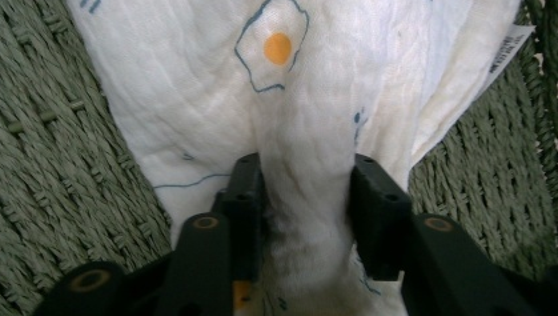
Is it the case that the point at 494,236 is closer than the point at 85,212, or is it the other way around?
the point at 85,212

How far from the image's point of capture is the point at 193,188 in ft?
0.306

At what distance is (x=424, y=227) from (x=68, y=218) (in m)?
0.117

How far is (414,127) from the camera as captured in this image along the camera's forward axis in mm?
100

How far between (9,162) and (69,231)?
0.031 meters

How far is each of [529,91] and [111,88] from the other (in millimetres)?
180

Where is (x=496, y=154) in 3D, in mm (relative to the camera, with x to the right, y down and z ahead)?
(104, -2, 138)

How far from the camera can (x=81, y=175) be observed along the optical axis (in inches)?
4.09

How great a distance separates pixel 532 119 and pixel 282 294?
0.473 feet

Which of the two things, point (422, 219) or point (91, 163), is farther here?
point (91, 163)

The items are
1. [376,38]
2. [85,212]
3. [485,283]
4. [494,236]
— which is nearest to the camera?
[485,283]

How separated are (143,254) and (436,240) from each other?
10.2 centimetres

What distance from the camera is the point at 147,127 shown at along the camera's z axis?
0.088 meters

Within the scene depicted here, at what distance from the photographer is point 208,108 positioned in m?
0.089

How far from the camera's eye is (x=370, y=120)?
0.097 m

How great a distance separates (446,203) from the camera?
0.138 meters

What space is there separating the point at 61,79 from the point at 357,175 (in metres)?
0.104

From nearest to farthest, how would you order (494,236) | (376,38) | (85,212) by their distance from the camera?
(376,38) < (85,212) < (494,236)

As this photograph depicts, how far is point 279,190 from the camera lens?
8.7cm

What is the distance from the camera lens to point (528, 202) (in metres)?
0.146

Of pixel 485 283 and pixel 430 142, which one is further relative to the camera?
pixel 430 142

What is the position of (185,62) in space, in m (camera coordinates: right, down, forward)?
(-0.028, -0.029, 0.088)

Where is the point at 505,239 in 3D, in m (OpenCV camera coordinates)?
(0.116, 0.042, 0.147)
